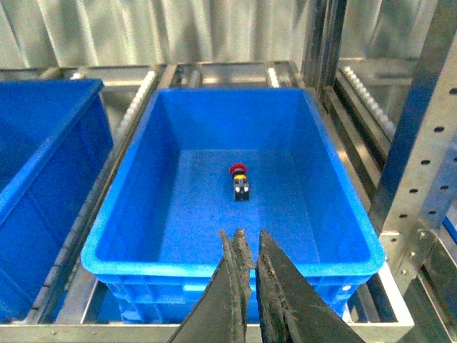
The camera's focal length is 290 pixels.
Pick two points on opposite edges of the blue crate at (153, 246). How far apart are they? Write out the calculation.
Real span ≈ 33.7 cm
Edges: (100, 209), (357, 197)
Apparent span = √((357 - 100)² + (209 - 197)²) = 257 px
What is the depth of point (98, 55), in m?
1.094
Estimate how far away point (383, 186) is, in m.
0.460
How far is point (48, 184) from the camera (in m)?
0.467
